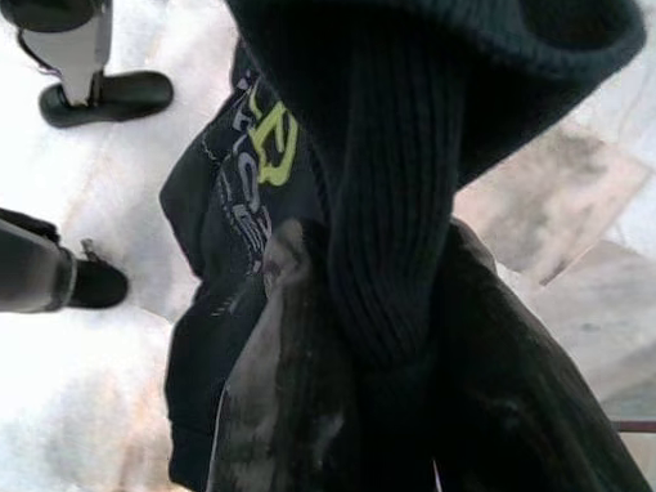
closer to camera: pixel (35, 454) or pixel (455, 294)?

Pixel (455, 294)

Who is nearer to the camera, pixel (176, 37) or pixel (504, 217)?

Pixel (176, 37)

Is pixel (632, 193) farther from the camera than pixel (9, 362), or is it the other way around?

Pixel (632, 193)

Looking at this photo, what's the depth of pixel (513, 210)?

Roughly 87.5 centimeters

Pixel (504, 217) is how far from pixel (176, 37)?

Roughly 59.0 centimeters

